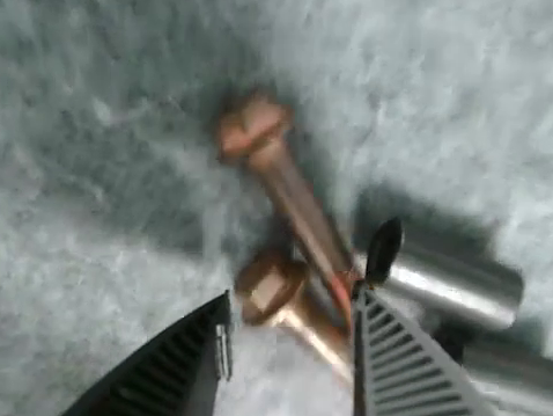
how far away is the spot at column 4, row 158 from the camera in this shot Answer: about 130 mm
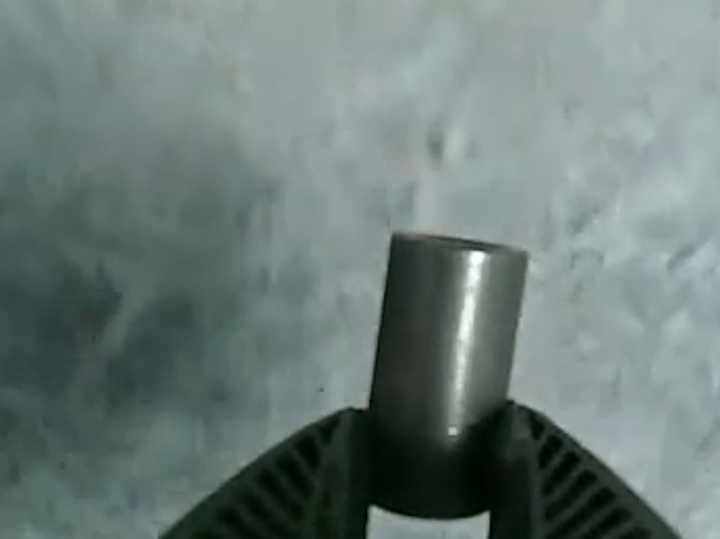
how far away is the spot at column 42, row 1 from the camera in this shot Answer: about 261 mm
